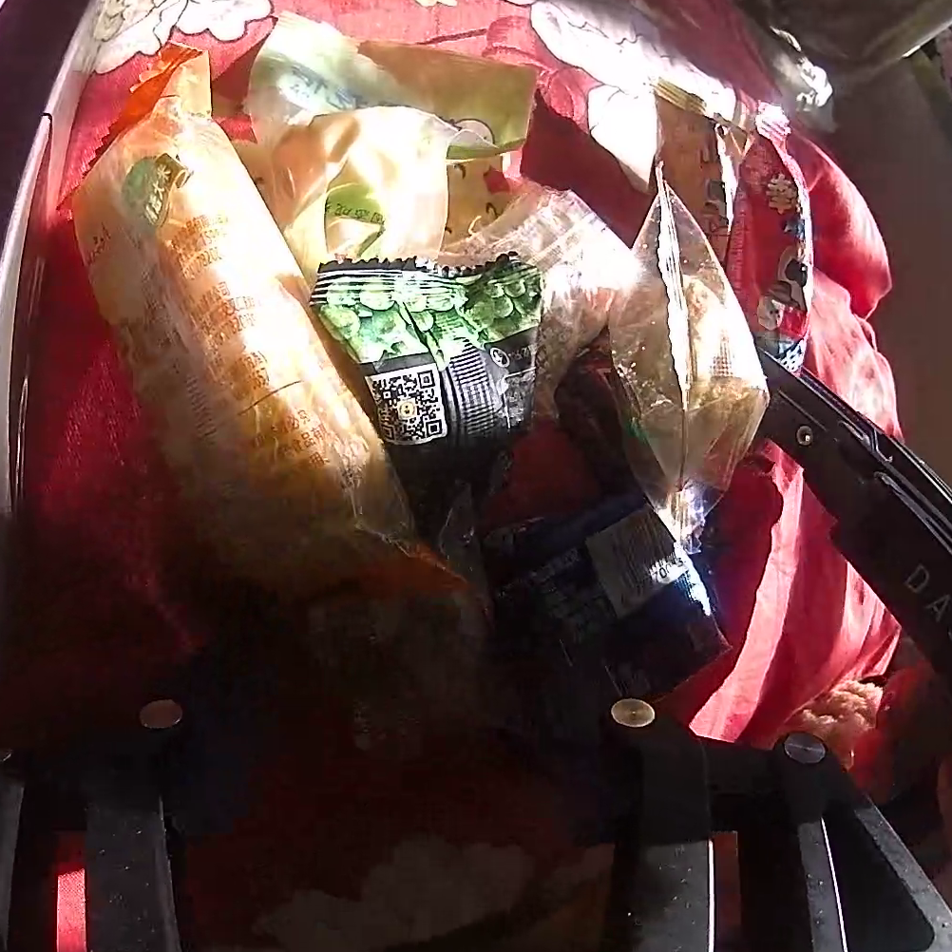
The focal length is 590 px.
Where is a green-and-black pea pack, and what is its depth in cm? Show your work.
Location: (435, 352)
Opposite edges: (425, 263), (435, 524)
Apparent span = sqrt((435 - 425)**2 + (524 - 263)**2) = 261 px
Actual span ~ 4.6 cm
Distance = focal length * actual span / apparent span = 590 * 4.6 / 261 = 10.4 cm
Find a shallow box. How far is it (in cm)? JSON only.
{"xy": [17, 276], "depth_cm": 8.0}
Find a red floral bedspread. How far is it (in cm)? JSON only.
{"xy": [825, 561], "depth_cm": 19.7}
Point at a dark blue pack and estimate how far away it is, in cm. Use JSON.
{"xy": [606, 580], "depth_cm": 12.4}
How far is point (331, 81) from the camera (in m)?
0.136
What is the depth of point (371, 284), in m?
0.094
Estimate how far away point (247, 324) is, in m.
0.082
